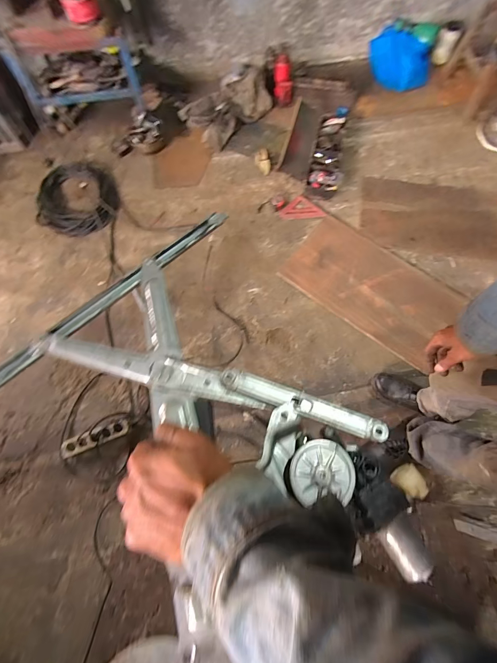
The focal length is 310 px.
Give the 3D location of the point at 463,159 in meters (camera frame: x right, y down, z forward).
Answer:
(1.145, -0.917, 1.669)

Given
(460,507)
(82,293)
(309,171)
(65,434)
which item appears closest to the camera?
(460,507)

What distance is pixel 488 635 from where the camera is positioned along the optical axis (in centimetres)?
91.2

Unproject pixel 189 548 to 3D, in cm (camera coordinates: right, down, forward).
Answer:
(-4.3, 15.8, 22.8)

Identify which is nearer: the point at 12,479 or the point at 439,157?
the point at 12,479

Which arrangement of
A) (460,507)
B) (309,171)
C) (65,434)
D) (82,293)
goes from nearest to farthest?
(460,507)
(65,434)
(82,293)
(309,171)

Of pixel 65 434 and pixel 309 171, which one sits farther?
pixel 309 171

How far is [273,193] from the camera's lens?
5.327ft

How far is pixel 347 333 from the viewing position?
4.300 feet

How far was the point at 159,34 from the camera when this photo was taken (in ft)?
5.640

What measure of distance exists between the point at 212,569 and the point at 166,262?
1.095ft

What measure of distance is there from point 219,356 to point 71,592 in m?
0.904

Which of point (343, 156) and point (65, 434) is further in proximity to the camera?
point (343, 156)

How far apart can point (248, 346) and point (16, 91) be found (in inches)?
68.93

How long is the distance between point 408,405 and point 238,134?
5.446ft

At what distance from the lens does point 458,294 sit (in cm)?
133.8

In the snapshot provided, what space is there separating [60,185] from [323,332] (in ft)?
4.997

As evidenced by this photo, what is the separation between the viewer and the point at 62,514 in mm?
1098

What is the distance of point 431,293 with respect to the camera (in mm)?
1344

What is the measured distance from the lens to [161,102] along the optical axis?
5.804 feet

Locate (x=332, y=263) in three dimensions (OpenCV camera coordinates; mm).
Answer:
(383, -310, 1427)

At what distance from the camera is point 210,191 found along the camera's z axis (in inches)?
64.36

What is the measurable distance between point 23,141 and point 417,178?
7.179 ft
